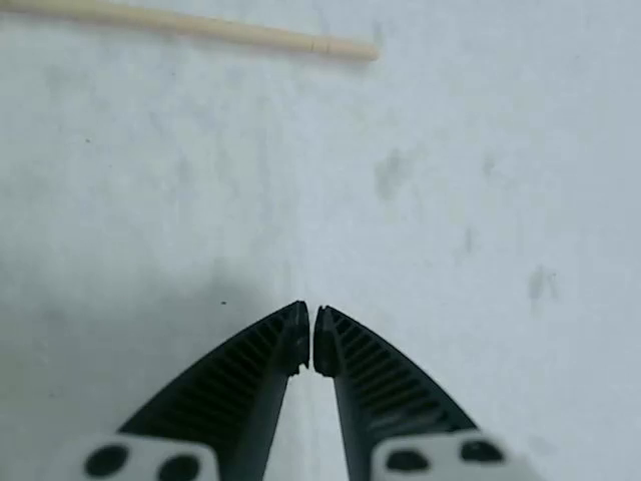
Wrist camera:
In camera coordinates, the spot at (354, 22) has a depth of 0.19 meters.
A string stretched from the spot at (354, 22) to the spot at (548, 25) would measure 0.11 meters.
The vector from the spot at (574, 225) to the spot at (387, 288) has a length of 0.11 meters.
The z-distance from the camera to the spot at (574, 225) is 0.23 meters.
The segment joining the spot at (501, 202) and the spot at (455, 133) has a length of 0.04 meters.
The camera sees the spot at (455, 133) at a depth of 0.21 meters.
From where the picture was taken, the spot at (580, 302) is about 0.22 meters away.
